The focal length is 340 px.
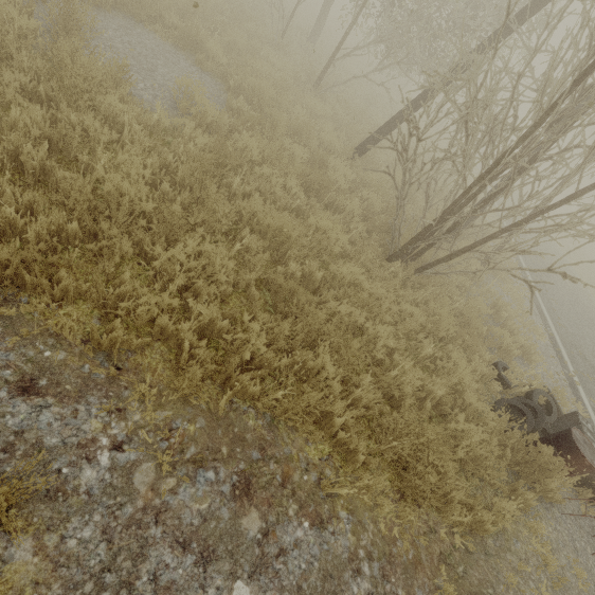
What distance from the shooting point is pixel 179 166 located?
15.0ft

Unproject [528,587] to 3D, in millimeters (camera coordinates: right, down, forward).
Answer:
(2629, 3294, 3725)

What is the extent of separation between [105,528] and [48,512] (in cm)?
37

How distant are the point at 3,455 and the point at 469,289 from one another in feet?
30.1

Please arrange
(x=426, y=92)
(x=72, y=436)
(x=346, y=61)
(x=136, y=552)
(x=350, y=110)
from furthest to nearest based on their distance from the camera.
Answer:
(x=346, y=61) > (x=350, y=110) > (x=426, y=92) > (x=72, y=436) > (x=136, y=552)

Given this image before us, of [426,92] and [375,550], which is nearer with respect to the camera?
[375,550]

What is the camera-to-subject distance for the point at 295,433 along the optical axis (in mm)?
3451

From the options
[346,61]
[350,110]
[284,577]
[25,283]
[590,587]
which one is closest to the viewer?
[284,577]

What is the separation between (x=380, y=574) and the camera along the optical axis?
304cm

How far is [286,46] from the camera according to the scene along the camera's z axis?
37.0ft

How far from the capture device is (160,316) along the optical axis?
3153 millimetres

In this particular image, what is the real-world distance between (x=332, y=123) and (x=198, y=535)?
1100cm

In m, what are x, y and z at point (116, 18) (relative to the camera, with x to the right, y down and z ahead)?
(-3.59, -5.53, 6.98)

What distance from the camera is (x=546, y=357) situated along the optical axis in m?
8.80

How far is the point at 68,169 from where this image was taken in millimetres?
3895

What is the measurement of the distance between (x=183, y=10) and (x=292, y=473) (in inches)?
410

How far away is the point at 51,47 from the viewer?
175 inches

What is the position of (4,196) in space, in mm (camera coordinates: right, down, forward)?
(-2490, -854, 2890)

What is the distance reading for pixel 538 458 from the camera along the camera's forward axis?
4569 millimetres

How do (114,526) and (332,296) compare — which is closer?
(114,526)

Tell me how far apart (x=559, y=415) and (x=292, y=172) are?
6.46 meters

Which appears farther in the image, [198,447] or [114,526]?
[198,447]

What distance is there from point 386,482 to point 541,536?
8.60 ft
